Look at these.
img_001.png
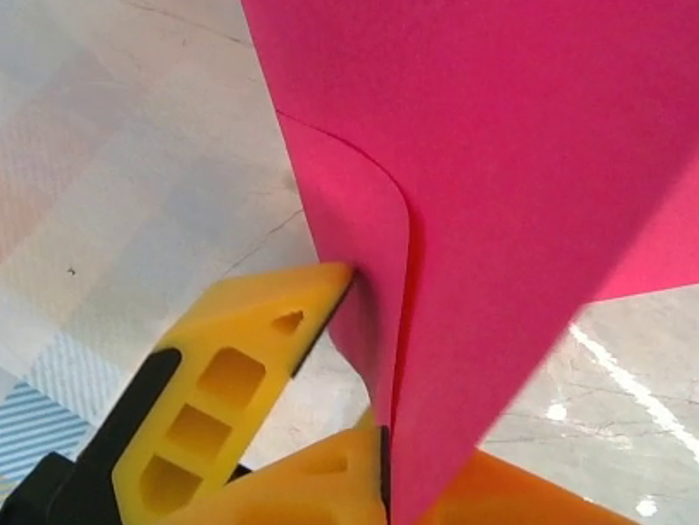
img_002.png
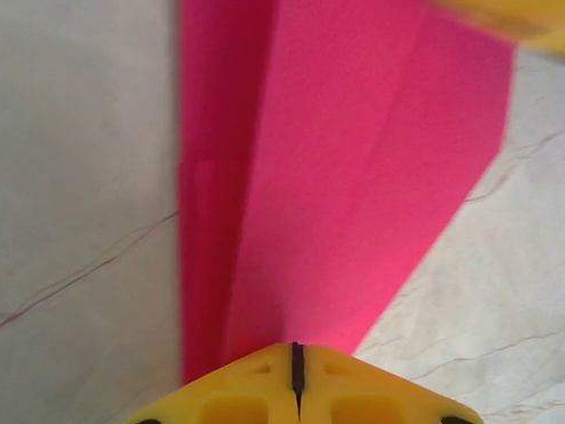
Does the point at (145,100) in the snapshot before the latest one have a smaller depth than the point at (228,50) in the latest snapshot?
no
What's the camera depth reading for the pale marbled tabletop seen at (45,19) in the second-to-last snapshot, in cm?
roughly 13.7 centimetres
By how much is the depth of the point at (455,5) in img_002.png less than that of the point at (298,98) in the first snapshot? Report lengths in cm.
4.6 centimetres
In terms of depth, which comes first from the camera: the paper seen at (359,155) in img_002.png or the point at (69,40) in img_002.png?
the point at (69,40) in img_002.png
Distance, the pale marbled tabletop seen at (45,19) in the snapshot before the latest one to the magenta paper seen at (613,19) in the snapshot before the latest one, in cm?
roughly 11.4 centimetres
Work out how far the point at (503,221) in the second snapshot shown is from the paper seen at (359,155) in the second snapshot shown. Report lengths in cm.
roughly 6.4 centimetres
